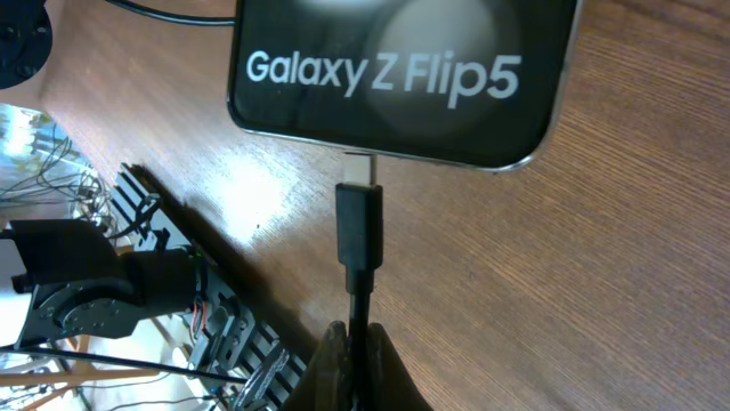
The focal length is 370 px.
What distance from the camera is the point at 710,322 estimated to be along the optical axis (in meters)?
0.196

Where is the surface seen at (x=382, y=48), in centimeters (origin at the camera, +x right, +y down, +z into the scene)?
(0.4, -3.3, 7.9)

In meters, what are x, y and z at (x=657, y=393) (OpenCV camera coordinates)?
(0.166, 0.106, 0.205)

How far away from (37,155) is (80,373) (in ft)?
3.941

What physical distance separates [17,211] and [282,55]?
9.195 feet

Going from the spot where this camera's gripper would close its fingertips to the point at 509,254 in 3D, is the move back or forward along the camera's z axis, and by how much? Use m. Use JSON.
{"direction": "forward", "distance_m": 0.153}

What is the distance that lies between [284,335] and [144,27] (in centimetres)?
45.0

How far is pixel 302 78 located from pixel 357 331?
6.1cm

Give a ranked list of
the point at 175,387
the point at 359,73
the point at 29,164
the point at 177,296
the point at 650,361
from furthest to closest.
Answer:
the point at 29,164, the point at 175,387, the point at 177,296, the point at 650,361, the point at 359,73

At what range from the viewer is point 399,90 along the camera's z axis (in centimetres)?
7.8

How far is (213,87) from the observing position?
0.414 m

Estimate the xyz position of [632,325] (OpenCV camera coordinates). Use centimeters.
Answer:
(15.7, 7.0, 21.2)

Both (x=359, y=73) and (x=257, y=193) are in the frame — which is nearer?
(x=359, y=73)

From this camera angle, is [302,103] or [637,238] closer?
[302,103]

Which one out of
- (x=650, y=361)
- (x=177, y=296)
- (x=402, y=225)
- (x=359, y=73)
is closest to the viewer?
(x=359, y=73)

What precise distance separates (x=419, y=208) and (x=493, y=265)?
67 mm

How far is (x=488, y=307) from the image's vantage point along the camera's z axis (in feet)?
0.830

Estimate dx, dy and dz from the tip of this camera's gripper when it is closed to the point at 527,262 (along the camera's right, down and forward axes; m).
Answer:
(0.109, 0.003, 0.147)

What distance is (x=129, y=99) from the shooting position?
505mm

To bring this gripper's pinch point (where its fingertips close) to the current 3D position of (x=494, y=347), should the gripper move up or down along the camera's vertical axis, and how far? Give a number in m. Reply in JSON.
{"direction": "down", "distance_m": 0.062}

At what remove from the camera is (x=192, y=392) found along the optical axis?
4.975ft

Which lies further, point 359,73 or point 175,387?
point 175,387

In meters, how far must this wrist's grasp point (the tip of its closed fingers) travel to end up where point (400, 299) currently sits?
0.198

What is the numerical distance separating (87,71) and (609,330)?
73.5 centimetres

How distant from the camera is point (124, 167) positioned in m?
0.467

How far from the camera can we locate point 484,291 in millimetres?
255

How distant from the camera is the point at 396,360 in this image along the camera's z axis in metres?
0.072
